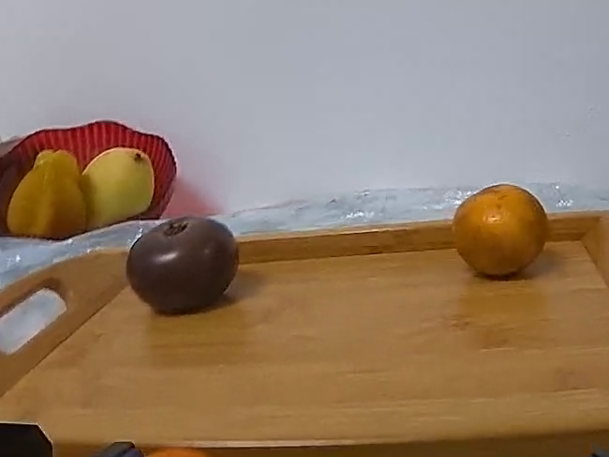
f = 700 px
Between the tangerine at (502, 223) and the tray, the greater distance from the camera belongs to the tangerine.
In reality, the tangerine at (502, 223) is 5 cm wide.
